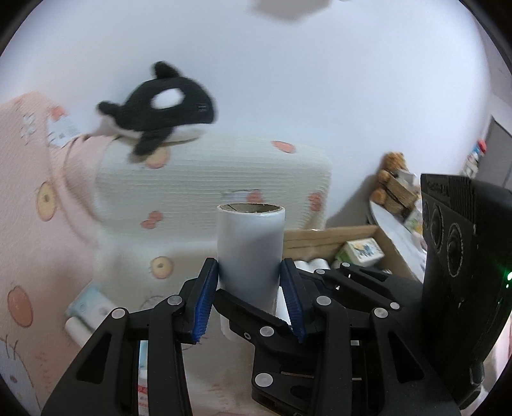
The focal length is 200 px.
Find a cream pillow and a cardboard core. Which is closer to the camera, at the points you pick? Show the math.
Cream pillow: pixel (211, 179), depth ≈ 36.0 cm
Cardboard core: pixel (250, 246), depth ≈ 10.2 cm
Compare the depths: 10.2 < 36.0
Closer: cardboard core
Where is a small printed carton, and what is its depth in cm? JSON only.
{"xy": [360, 253], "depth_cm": 30.8}
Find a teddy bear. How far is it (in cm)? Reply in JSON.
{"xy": [395, 161], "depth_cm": 65.2}
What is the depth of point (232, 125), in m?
0.423
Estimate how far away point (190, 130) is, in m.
0.295
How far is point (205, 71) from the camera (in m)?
0.322
